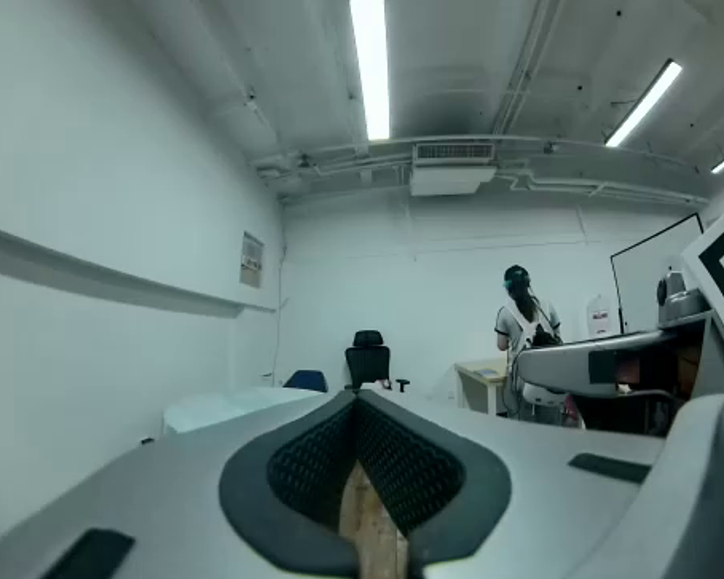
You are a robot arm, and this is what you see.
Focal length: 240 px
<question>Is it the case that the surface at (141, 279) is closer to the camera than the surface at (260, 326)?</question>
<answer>yes</answer>
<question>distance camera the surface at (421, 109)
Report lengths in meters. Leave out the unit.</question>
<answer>2.02</answer>
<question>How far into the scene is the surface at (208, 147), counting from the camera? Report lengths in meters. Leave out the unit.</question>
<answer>1.55</answer>
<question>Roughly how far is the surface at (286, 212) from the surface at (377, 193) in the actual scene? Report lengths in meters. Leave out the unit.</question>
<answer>1.26</answer>
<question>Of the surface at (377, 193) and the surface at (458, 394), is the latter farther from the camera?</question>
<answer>no</answer>
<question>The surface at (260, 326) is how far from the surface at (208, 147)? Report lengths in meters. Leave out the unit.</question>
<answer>1.83</answer>
